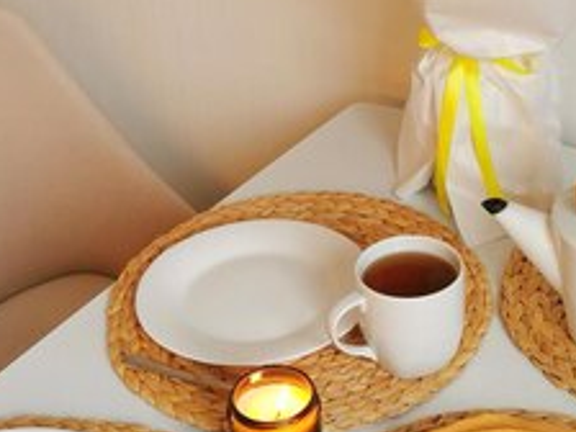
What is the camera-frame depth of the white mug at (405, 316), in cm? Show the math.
Edges: (401, 235), (401, 379)
Real span parallel to the image plane: about 10.4 cm
Span in pixels = 379 - 235 = 144 px
Focal length: about 1190 px
Distance = focal length * real span / span in pixels = 1190 * 10.4 / 144 = 85.9 cm
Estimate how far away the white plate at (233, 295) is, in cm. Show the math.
Edges: (134, 290), (351, 290)
Real span parallel to the image plane: about 17.9 cm
Span in pixels = 351 - 134 = 217 px
Distance = focal length * real span / span in pixels = 1190 * 17.9 / 217 = 98.2 cm
